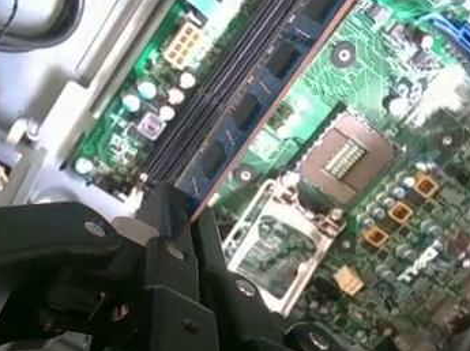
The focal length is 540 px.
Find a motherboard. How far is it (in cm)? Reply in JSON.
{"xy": [375, 113], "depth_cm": 27.2}
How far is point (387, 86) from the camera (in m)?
0.266
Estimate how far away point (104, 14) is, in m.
0.259
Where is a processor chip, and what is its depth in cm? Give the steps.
Position in the image: (352, 154)
Opposite edges: (322, 191), (371, 128)
Apparent size = √((371 - 322)² + (191 - 128)²) = 80 px
True size ≈ 4.0 cm
Depth = focal length × true size / apparent size = 540 × 4.0 / 80 = 27.0 cm
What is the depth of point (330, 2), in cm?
13.5
